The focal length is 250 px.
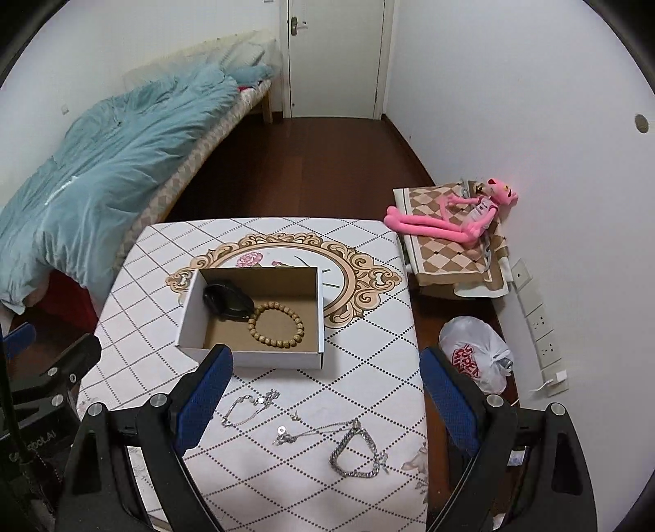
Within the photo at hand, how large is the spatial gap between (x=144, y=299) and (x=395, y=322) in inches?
17.22

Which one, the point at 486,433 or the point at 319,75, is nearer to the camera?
the point at 486,433

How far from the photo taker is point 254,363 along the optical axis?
29.8 centimetres

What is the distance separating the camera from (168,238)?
1.527 feet

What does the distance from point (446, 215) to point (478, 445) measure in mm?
938

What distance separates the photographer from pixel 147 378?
29.3cm

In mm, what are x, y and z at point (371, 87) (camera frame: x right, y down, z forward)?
(425, -1750, 1799)

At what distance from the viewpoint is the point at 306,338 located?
34.8cm

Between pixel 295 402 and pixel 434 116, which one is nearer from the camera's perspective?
pixel 295 402

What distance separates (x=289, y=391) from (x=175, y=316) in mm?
224

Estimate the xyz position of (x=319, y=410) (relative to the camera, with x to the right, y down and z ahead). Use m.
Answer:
(-0.007, 0.169, 0.291)

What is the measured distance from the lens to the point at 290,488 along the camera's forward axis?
227 mm

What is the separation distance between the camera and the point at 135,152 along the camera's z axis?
0.484 meters

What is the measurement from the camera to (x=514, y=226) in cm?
66.2

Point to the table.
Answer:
(369, 360)

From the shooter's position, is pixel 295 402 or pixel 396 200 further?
pixel 396 200

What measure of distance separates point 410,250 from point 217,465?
0.768 m

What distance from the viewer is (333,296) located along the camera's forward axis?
394mm
